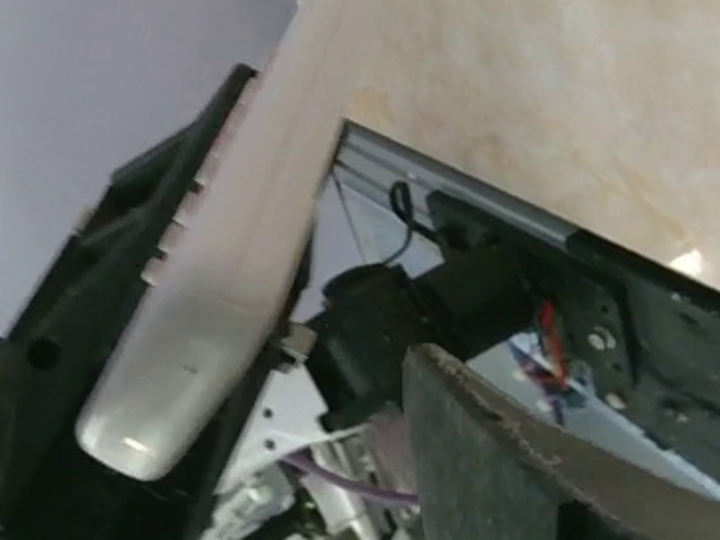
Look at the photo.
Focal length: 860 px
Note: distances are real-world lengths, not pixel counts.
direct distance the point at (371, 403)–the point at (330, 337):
0.044 m.
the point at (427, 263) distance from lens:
0.714 m.
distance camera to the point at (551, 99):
0.447 m.
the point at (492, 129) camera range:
0.517 m.
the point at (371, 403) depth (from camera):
0.501 m.
